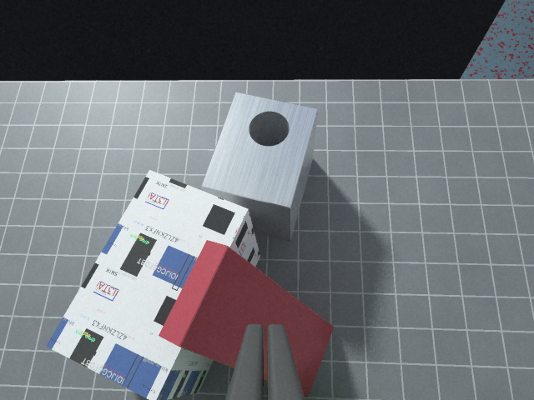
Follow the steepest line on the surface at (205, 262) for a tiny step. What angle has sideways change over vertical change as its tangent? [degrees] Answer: roughly 61°
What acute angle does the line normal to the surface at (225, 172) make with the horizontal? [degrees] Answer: roughly 90°
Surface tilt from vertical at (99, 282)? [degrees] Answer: roughly 90°
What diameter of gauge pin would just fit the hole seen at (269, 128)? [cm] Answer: roughly 2.7 centimetres
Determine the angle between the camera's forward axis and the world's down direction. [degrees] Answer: roughly 22°
